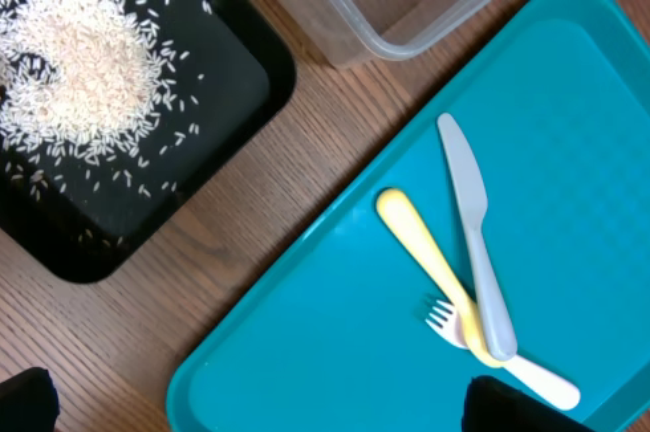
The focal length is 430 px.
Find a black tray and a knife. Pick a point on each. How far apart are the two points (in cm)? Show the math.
Black tray: at (81, 229), depth ~ 28.2 cm
Knife: at (470, 194), depth ~ 29.9 cm
Difference across the image ~ 26.5 cm
Depth difference = 29.9 - 28.2 = 1.7 cm
Distance = sqrt(difference across the image**2 + depth difference**2) = sqrt(26.5**2 + 1.7**2) = 26.6 cm
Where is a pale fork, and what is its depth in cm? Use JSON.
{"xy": [556, 390], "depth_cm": 33.6}
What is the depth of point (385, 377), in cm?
32.6
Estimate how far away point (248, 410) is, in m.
0.320
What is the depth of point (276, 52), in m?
0.267
